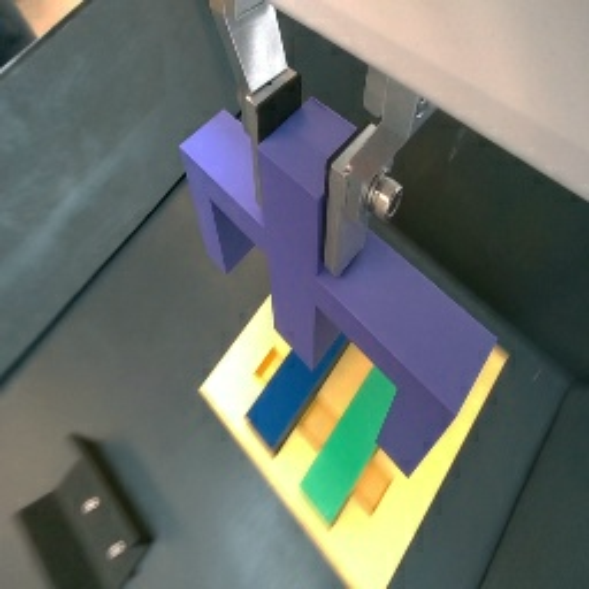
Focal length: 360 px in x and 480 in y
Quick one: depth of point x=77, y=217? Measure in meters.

About 0.492 m.

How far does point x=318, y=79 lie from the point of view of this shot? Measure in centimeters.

About 47.4 cm.

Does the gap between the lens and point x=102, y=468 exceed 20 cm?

Yes.

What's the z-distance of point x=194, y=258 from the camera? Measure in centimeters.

About 50.8 cm.

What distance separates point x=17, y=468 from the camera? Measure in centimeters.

About 43.3 cm.

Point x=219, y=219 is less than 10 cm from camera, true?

No.

